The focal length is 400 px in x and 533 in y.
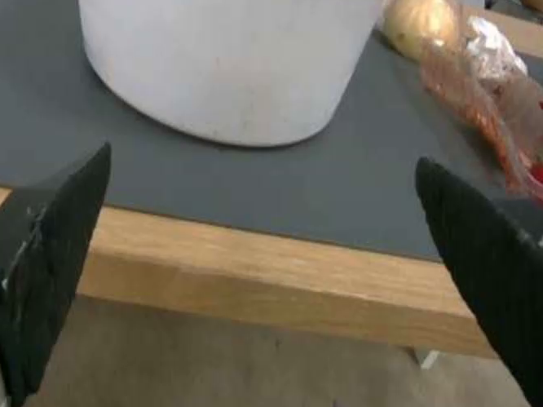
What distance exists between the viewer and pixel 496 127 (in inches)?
11.50

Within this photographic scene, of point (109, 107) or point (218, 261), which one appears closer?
point (218, 261)

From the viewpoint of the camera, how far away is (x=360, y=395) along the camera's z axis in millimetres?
1105

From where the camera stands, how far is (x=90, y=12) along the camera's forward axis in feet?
0.688

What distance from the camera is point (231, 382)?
1015mm

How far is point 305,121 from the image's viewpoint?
0.238 metres

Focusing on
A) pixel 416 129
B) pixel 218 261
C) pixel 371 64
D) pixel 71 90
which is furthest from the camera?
pixel 371 64

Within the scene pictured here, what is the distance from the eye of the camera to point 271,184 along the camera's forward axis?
217mm

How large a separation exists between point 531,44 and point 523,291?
0.721 metres

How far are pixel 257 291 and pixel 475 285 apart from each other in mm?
96

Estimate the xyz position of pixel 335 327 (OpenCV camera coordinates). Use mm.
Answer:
(30, 44, 196)

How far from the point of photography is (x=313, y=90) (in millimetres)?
225

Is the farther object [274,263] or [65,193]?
[274,263]

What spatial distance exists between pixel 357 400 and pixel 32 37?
104.4cm

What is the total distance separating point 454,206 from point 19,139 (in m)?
0.185

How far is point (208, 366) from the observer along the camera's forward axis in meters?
1.019

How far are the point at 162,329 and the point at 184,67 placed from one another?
93.4 cm

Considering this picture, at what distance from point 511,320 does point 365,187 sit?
15.0 cm

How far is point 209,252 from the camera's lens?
0.177 m

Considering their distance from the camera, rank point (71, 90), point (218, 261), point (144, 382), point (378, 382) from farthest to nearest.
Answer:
point (378, 382)
point (144, 382)
point (71, 90)
point (218, 261)

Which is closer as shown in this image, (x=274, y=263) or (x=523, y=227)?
(x=523, y=227)

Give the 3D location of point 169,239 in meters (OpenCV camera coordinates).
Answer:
(-0.045, 0.012, 0.175)

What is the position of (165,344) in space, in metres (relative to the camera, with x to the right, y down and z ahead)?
(-0.276, 0.272, 1.020)
